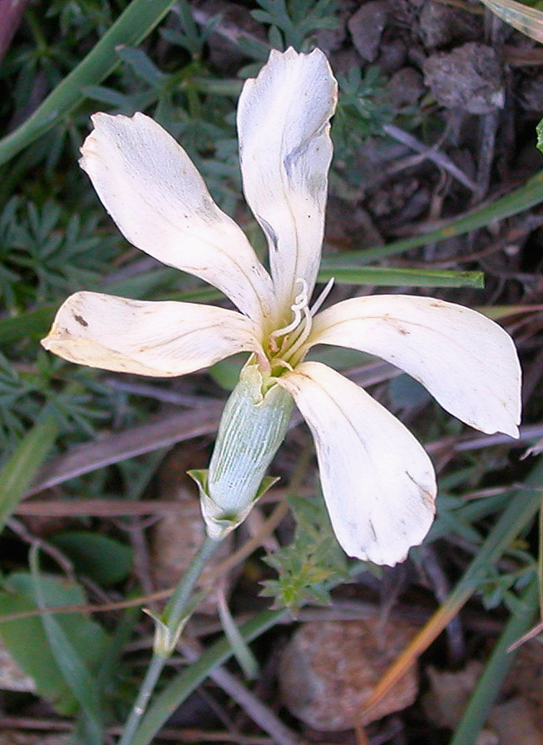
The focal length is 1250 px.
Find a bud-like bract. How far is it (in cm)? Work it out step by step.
Location: (243, 451)
Edges: (213, 537), (263, 378)
Apparent size = √((263 − 213)² + (537 − 378)²) = 167 px
Physical size ≈ 1.6 cm
Depth = focal length × physical size ÷ apparent size = 1250 × 1.6 ÷ 167 = 12.0 cm
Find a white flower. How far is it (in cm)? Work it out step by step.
Location: (279, 301)
Edges: (105, 115), (432, 516)
Apparent size = √((432 − 105)² + (516 − 115)²) = 517 px
Physical size ≈ 4.8 cm
Depth = focal length × physical size ÷ apparent size = 1250 × 4.8 ÷ 517 = 11.6 cm
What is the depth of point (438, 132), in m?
0.16
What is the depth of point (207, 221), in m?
0.12
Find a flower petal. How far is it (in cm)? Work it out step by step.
Location: (287, 161)
Edges: (287, 51), (287, 305)
Apparent size = 305 − 51 = 254 px
Physical size ≈ 2.5 cm
Depth = focal length × physical size ÷ apparent size = 1250 × 2.5 ÷ 254 = 12.3 cm
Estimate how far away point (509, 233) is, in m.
0.17
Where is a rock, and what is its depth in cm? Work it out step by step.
Location: (343, 671)
Edges: (282, 691), (415, 633)
Apparent size = √((415 − 282)² + (691 − 633)²) = 145 px
Physical size ≈ 2.1 cm
Depth = focal length × physical size ÷ apparent size = 1250 × 2.1 ÷ 145 = 18.1 cm
